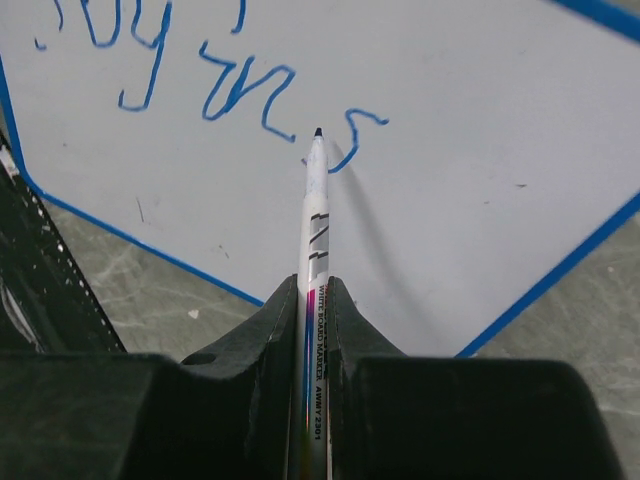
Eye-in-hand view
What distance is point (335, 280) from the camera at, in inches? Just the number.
5.7

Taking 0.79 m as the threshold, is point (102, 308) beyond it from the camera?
no

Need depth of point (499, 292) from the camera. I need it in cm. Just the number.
19.7

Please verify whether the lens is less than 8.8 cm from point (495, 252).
no

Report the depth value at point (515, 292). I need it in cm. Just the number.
19.3

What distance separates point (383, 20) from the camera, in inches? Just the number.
5.6

